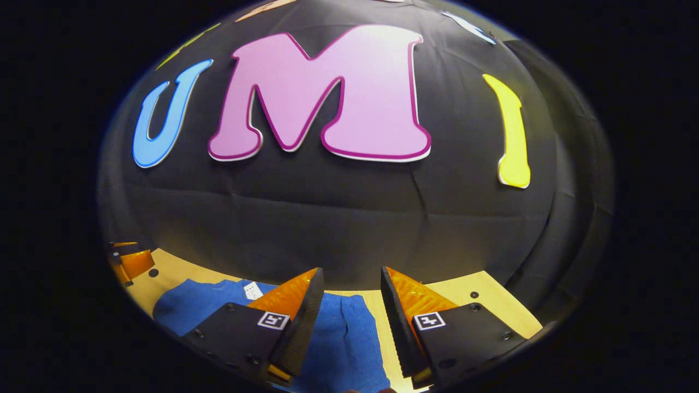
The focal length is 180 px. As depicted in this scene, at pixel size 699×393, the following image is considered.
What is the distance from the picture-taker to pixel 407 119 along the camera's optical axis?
0.658 feet

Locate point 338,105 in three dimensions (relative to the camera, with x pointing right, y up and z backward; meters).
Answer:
(-0.016, 0.141, -0.195)

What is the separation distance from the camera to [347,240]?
269 mm

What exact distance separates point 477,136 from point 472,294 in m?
0.39

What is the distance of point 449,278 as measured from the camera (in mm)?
335

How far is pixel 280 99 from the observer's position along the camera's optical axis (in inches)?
7.43

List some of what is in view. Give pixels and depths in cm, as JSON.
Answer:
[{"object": "booth wall", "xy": [349, 218], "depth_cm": 25.4}]

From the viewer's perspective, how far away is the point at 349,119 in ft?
0.66

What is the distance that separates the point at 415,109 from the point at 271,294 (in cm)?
27.4

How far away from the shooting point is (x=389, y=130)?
20.6cm

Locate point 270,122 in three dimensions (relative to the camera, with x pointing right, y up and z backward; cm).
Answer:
(-11.0, 12.2, -19.9)

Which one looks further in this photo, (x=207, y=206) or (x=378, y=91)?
(x=207, y=206)

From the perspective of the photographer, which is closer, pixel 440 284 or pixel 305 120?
pixel 305 120

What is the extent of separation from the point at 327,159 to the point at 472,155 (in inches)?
8.89

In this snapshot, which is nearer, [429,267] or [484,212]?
[484,212]

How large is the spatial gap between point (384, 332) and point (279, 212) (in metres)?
0.29

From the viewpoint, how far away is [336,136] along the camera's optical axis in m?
0.21

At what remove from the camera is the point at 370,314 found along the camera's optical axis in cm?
26.1
